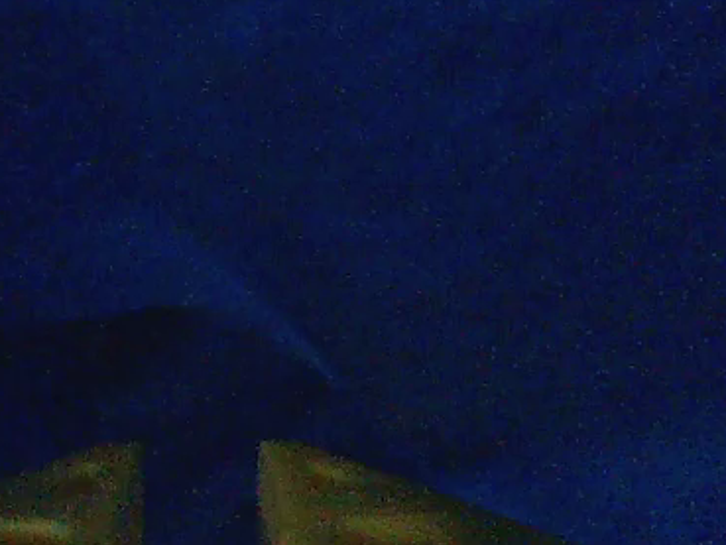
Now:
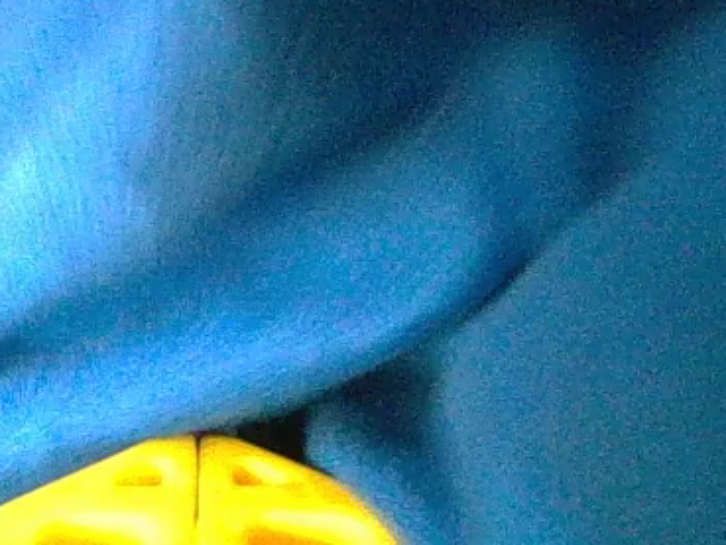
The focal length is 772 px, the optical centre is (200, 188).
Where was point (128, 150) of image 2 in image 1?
out of view
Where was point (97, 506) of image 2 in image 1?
moved
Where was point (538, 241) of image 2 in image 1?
moved
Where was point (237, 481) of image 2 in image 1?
moved
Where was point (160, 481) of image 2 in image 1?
moved
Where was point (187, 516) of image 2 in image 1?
moved
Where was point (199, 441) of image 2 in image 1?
moved
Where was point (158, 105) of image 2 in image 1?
out of view
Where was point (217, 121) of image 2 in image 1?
out of view
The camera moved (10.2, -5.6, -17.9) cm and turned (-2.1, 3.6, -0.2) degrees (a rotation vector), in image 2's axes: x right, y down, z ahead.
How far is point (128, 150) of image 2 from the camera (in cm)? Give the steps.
Match in image 1: out of view, so can't triangulate
Depth ≈ 8.1 cm
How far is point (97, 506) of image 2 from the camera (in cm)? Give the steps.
Match in image 1: it moved, so can't triangulate
Depth ≈ 7.2 cm
